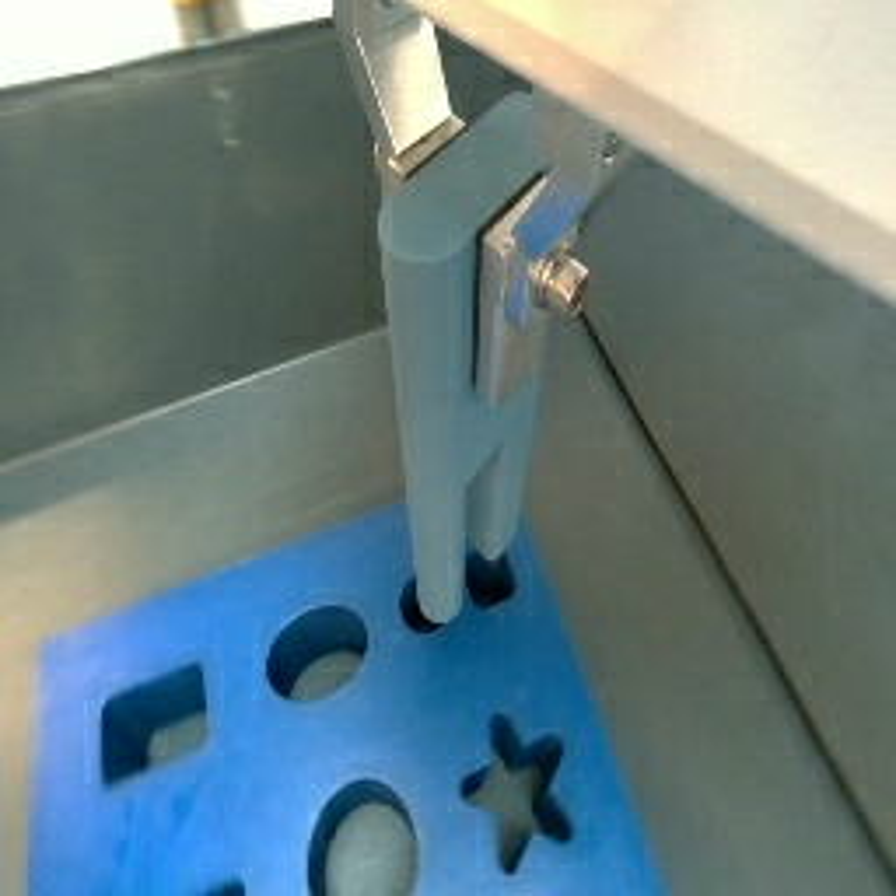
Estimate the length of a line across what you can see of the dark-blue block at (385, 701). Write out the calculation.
Actual size ≈ 23.6 cm
Edges: (40, 701), (589, 701)
Size in pixels = 589 − 40 = 549 px
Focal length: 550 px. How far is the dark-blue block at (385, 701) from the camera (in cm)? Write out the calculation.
Depth = focal length × actual size ÷ size in pixels = 550 × 23.6 ÷ 549 = 23.6 cm
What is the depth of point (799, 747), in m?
0.280
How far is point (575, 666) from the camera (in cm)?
24.5
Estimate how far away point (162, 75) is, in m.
0.275
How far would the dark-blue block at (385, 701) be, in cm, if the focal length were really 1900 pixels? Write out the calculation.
Depth = focal length × actual size ÷ size in pixels = 1900 × 23.6 ÷ 549 = 81.7 cm
